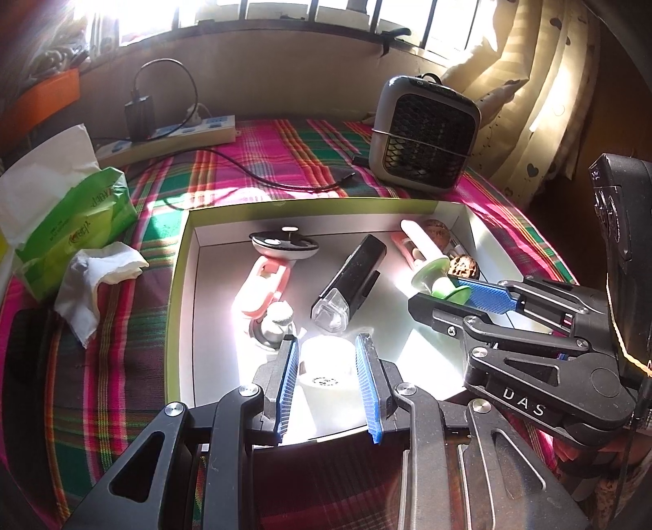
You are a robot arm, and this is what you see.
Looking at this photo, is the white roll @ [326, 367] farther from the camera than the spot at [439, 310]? No.
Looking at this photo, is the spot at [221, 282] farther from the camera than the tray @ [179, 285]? Yes.
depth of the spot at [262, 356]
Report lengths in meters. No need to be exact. Approximately 0.13 m.
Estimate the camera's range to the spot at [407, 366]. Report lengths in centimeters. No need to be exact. It's roughly 14 cm from the lens.
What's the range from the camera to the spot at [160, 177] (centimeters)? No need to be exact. Approximately 24 cm.
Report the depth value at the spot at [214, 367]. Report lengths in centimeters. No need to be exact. Around 12 cm.
